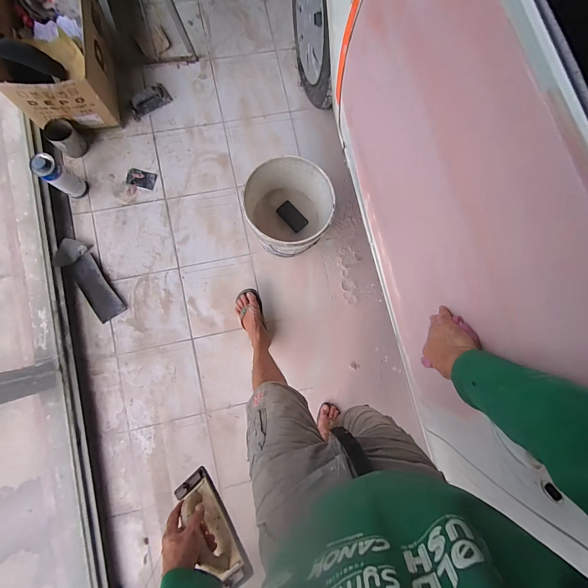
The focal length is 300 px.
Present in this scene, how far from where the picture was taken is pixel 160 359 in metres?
1.28

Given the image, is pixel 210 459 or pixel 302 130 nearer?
pixel 210 459

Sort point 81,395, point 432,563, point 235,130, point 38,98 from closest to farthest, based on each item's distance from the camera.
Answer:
1. point 432,563
2. point 38,98
3. point 81,395
4. point 235,130

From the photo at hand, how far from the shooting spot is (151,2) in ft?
4.64

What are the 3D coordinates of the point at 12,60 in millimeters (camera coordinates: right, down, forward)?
(-1000, -830, 1077)

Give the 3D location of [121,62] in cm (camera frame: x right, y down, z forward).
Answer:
(-72.9, -98.0, 128.3)

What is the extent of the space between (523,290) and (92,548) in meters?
1.67

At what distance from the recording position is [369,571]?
0.717 feet

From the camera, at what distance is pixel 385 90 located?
70.4cm

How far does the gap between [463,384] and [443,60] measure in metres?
0.55

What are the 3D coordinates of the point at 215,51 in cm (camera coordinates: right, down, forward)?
(-36.4, -113.2, 141.3)

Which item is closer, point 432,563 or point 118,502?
point 432,563

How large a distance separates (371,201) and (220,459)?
1.14 meters

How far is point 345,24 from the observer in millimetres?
787

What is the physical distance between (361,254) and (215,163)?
761 millimetres

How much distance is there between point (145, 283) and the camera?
1.28 metres

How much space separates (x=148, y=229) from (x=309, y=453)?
3.727 feet

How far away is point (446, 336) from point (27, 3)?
188.0 centimetres

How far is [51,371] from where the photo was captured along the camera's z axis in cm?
115.8

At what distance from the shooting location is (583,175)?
37.6 cm

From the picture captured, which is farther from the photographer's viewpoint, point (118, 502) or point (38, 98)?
point (118, 502)

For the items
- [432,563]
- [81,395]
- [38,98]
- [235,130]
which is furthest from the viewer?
[235,130]

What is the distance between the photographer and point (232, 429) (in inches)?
49.54
